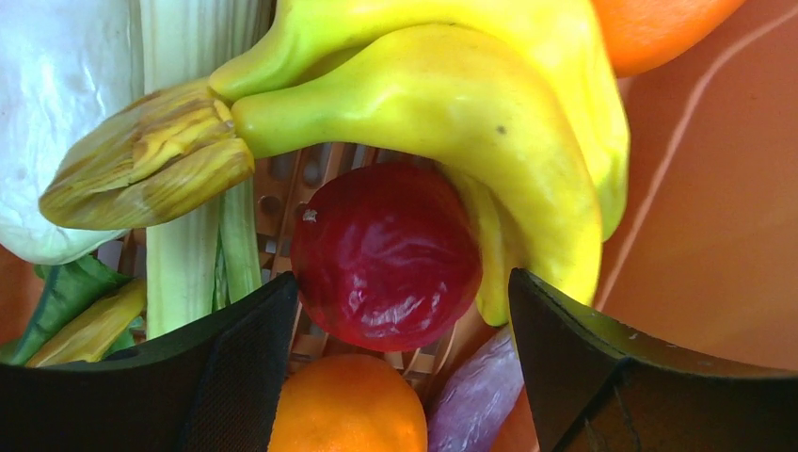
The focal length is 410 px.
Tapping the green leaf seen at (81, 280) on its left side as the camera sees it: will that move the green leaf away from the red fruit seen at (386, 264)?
No
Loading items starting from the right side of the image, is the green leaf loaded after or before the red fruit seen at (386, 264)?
After
